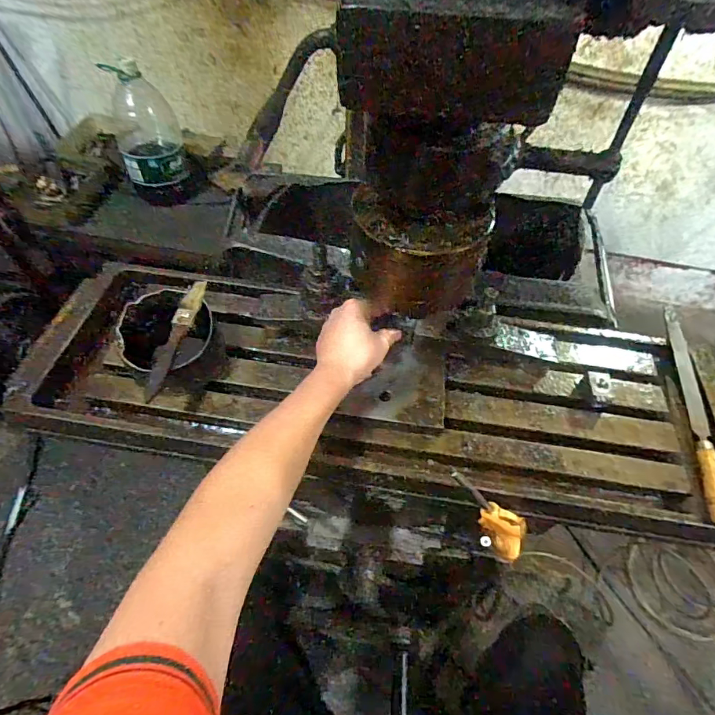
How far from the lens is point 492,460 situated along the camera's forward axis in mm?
480

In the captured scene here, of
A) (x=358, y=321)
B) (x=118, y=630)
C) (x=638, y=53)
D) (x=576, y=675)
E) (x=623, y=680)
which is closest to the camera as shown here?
(x=118, y=630)

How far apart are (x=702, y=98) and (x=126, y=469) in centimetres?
173.1

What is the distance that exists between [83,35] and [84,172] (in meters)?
0.63

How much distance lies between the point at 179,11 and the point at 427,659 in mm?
1870

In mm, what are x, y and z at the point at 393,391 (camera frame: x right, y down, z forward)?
(40, 37, 494)

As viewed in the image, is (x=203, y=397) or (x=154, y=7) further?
(x=154, y=7)

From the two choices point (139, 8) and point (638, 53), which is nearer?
point (638, 53)

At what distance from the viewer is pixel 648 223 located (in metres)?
1.63

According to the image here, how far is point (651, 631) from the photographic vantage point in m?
1.16

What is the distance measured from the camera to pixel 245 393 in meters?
0.52

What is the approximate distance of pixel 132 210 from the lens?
1641mm

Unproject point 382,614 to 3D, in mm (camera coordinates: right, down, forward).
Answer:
(31, 326, 568)

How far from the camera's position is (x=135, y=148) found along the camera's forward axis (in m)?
1.29

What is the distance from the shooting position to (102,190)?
1560 millimetres

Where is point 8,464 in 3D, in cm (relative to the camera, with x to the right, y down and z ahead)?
(-33.4, 10.2, 42.9)

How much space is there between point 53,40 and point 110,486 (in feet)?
6.75

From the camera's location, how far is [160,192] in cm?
138.6

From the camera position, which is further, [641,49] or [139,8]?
[139,8]

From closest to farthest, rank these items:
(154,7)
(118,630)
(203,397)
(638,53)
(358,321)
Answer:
(118,630)
(358,321)
(203,397)
(638,53)
(154,7)

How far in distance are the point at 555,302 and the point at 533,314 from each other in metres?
0.03

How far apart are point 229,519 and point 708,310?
2.27 m

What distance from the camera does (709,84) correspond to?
1.27 meters
